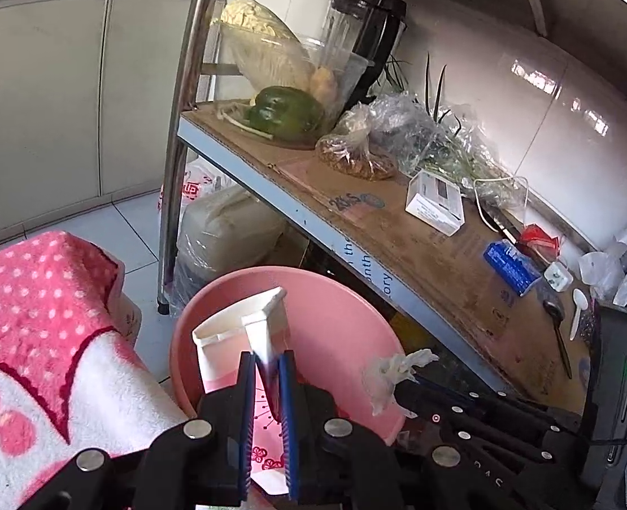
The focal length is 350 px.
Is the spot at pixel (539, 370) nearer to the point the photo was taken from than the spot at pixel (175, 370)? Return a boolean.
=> false
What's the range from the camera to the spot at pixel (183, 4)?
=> approximately 73.6 centimetres
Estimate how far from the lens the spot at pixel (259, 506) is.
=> approximately 16.0 centimetres
